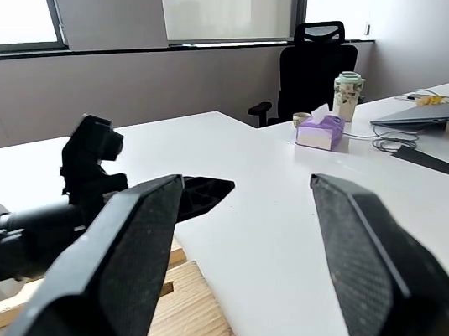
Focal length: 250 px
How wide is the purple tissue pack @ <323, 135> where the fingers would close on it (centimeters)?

7.5

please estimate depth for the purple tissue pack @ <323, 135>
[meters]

0.655

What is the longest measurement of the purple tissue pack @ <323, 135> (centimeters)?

11.7

